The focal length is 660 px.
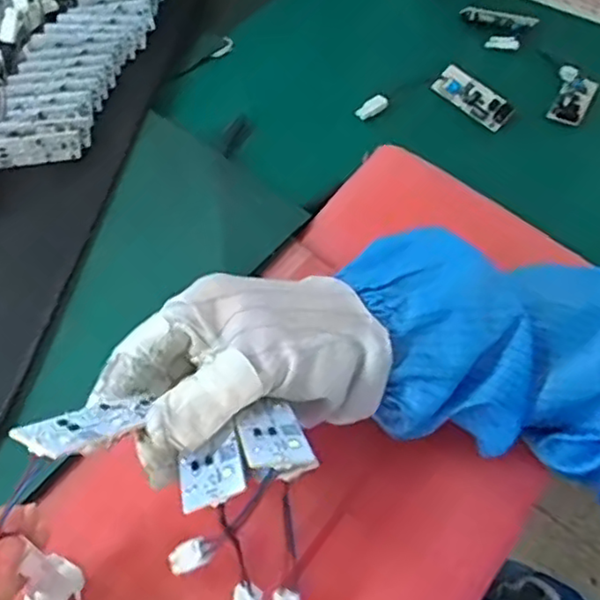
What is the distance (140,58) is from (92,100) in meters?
0.08

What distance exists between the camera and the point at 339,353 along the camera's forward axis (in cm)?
28.5

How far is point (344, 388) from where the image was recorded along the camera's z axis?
0.29 meters

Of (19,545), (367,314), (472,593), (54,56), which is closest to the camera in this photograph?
(19,545)

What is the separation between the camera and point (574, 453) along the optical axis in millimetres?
364

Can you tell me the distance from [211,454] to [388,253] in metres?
0.14

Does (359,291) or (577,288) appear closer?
(359,291)

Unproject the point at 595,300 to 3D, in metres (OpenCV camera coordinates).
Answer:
(0.155, 0.000, 0.369)

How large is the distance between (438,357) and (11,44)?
37.0 centimetres

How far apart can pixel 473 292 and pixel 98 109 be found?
280 millimetres

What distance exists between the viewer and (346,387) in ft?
0.96

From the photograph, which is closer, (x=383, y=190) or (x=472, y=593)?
(x=472, y=593)

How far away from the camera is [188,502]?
242mm

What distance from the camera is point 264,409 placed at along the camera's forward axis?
0.891 ft

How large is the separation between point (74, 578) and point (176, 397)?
0.368ft

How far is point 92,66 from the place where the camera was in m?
0.44

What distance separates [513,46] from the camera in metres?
0.58

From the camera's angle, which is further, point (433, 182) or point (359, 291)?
point (433, 182)

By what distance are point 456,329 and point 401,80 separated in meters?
0.36

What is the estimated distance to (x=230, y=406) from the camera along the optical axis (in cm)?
25.2

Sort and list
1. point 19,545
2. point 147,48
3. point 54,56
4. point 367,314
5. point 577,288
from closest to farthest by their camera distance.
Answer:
point 19,545, point 367,314, point 577,288, point 54,56, point 147,48

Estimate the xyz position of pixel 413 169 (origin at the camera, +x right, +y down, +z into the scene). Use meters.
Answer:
(0.077, -0.089, 0.453)

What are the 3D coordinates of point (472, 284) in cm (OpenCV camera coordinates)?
(8.4, -0.8, 33.3)
